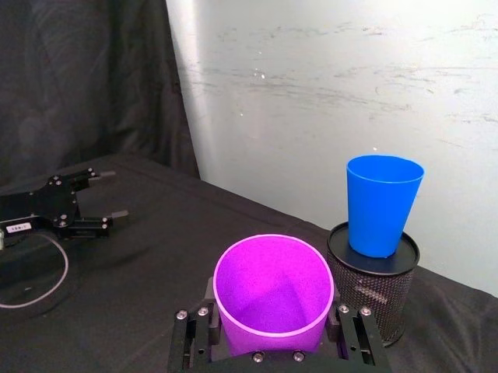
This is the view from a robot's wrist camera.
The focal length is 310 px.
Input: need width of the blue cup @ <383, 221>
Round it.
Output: Approximately 5 cm
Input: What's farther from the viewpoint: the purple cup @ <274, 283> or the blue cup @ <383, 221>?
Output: The blue cup
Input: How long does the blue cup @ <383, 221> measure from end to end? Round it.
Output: Approximately 9 cm
